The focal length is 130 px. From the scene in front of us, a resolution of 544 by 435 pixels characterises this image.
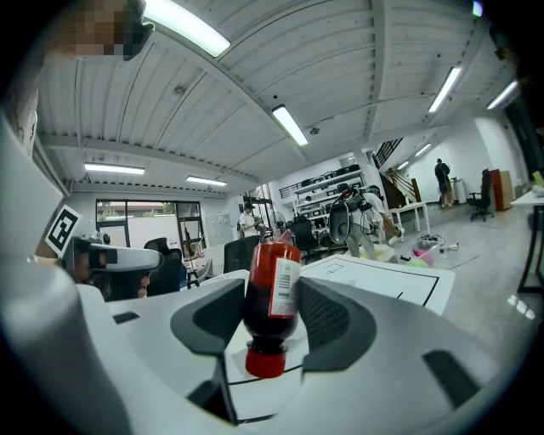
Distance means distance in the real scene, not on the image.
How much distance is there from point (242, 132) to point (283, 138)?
81.2cm

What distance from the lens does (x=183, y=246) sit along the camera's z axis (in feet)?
12.664

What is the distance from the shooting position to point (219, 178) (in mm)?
3739

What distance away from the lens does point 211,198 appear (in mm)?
4555

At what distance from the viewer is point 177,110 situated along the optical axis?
4.169ft

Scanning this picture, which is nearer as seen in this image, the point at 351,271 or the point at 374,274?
the point at 374,274

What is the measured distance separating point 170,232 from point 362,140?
6.517 meters

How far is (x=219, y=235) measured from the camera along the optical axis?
4353mm

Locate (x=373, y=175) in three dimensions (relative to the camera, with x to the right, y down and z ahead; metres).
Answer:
(3.905, -1.540, 4.052)

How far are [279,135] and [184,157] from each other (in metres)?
2.103

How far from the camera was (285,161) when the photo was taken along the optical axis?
360.1 centimetres

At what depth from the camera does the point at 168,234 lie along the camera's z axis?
3.574 metres

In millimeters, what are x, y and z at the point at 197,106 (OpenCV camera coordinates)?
(-1063, -1557, 1343)

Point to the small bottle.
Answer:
(272,290)

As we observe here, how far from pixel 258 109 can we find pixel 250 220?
204.2 centimetres

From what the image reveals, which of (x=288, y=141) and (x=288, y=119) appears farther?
(x=288, y=141)

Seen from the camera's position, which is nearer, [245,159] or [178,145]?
[178,145]

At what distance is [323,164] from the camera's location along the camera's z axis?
5.011m
